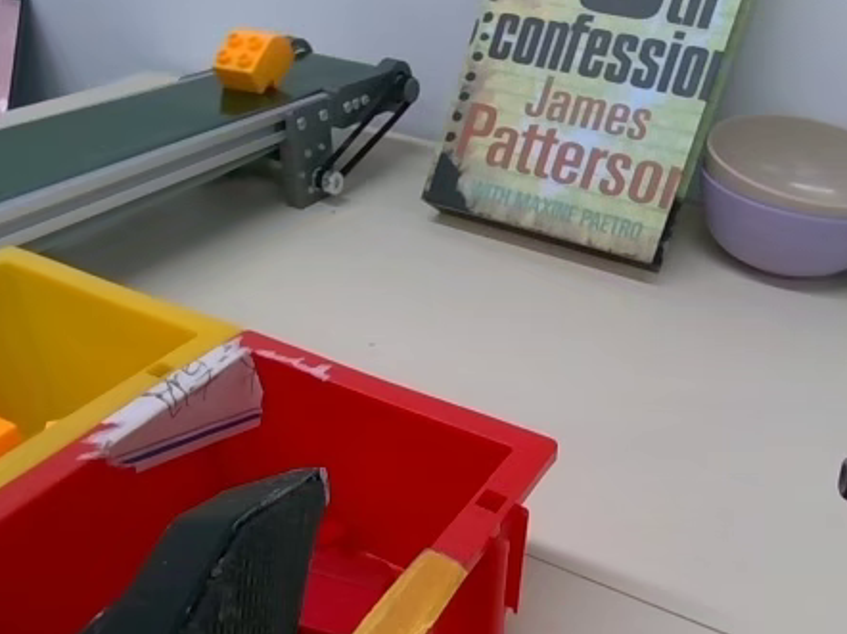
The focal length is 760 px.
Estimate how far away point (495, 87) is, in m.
0.50
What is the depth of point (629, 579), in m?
0.30
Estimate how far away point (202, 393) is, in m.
0.23
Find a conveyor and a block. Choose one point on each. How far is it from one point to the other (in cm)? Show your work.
Conveyor: pixel (14, 205), depth ~ 35.0 cm
Block: pixel (253, 58), depth ~ 50.5 cm
Gap in the image plane ~ 15.6 cm
Depth gap = 50.5 - 35.0 = 15.5 cm
Total distance = sqrt(gap in the image plane**2 + depth gap**2) = sqrt(15.6**2 + 15.5**2) = 22.0 cm
